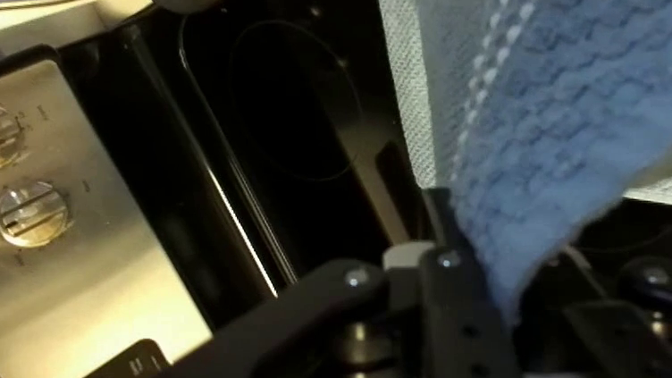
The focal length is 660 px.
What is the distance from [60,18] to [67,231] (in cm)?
24.0

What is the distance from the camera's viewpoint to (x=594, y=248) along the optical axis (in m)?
0.450

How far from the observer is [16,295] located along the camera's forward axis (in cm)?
50.6

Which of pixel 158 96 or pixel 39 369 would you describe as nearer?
pixel 39 369

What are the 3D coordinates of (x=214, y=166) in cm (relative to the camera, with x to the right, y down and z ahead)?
(-12.1, -2.2, 65.5)

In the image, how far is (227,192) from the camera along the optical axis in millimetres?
662

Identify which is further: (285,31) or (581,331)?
(285,31)

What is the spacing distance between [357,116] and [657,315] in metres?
0.431

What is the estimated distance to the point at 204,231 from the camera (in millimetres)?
672

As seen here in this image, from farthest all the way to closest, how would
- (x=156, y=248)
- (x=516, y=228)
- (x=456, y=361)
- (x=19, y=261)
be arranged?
1. (x=156, y=248)
2. (x=19, y=261)
3. (x=516, y=228)
4. (x=456, y=361)

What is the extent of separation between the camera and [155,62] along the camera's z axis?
24.85 inches

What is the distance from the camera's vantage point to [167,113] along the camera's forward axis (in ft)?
2.109

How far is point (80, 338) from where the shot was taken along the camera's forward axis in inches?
20.78

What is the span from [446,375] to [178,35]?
580mm

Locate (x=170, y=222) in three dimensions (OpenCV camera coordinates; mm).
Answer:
(-157, 32, 627)

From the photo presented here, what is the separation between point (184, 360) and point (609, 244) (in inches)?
15.86

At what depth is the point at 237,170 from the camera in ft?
2.171
